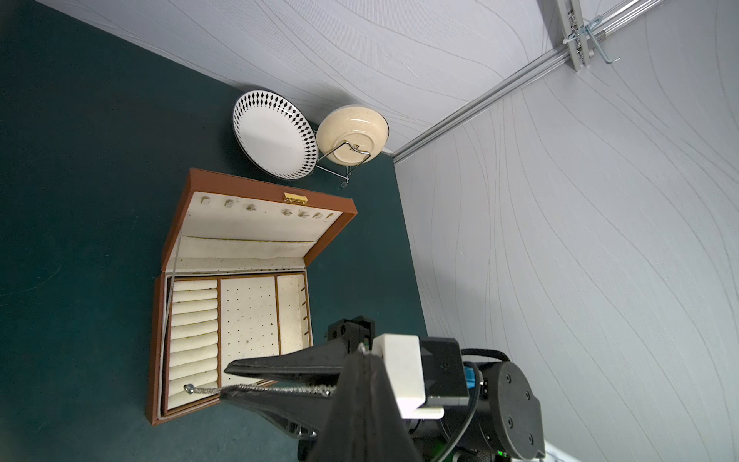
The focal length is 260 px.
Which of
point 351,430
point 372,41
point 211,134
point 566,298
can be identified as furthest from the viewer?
point 566,298

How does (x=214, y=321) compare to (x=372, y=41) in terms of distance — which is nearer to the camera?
(x=214, y=321)

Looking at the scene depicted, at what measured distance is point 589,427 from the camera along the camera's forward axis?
1.830ft

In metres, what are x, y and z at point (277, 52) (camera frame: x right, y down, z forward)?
(-0.183, -0.334, 0.541)

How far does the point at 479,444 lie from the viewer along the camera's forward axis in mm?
180

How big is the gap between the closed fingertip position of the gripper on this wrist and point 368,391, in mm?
21

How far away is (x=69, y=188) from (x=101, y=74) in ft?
0.626

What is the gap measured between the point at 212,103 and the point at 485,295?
0.807m

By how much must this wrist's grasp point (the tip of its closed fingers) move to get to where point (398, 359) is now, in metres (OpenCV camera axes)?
(0.020, 0.024, 0.057)

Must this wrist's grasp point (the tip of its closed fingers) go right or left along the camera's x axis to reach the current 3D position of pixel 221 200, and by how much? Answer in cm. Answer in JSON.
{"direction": "left", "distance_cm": 17.1}

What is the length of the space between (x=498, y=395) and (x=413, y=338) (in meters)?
0.080

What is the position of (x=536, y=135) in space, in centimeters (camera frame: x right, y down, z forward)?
(45.2, -21.7, 68.0)

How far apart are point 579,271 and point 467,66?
533mm

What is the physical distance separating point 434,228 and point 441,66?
44.9 centimetres

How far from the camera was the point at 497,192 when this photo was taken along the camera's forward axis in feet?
2.432

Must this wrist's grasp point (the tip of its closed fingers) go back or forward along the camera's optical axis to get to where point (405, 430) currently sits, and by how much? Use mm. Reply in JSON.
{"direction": "back", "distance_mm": 34}

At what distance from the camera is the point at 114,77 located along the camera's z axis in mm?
424

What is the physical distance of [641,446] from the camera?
50.2 cm

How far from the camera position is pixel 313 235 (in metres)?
0.455

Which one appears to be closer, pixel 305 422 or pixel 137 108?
pixel 305 422

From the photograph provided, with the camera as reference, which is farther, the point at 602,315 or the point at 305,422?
the point at 602,315

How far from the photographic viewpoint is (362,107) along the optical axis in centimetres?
55.5

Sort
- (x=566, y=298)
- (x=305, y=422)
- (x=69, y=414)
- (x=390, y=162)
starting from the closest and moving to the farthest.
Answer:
(x=305, y=422) → (x=69, y=414) → (x=566, y=298) → (x=390, y=162)

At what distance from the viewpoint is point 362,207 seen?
0.763m

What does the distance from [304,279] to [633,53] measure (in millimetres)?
832

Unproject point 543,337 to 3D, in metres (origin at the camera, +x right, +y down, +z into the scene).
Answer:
(0.435, 0.261, 0.631)

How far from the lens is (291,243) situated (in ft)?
1.463
